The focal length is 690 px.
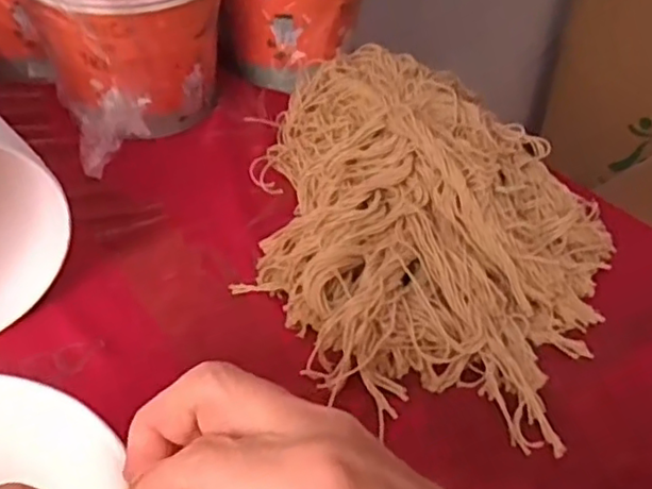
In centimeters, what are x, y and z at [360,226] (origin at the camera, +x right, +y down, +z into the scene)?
(2.5, -1.3, 51.2)

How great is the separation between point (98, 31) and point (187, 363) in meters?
0.287

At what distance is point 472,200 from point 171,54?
0.295 m

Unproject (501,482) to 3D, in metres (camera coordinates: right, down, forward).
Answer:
(0.107, 0.145, 0.416)

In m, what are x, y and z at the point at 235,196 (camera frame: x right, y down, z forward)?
(-0.079, -0.042, 0.602)

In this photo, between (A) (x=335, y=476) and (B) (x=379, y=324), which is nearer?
(A) (x=335, y=476)

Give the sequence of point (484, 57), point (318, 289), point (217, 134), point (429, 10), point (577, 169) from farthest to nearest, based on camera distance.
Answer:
point (429, 10) → point (484, 57) → point (577, 169) → point (217, 134) → point (318, 289)

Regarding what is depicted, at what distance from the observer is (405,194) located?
53.5 centimetres

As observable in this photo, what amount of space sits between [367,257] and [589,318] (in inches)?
6.82

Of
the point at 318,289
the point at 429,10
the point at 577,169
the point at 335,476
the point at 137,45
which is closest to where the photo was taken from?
the point at 335,476

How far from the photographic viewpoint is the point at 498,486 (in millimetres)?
414

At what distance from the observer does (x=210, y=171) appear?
24.67 inches

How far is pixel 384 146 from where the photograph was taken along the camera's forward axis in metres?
0.545

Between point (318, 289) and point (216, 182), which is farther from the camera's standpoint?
point (216, 182)

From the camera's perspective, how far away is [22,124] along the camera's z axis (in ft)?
2.238

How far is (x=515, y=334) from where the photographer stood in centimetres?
47.2

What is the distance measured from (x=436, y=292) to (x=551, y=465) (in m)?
0.136

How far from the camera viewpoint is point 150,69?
594mm

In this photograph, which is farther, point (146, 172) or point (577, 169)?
point (577, 169)

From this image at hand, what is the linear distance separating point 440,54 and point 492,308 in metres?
1.920

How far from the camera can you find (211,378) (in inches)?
9.29

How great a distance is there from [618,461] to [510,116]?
174.7 centimetres

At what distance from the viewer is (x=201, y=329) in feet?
1.613
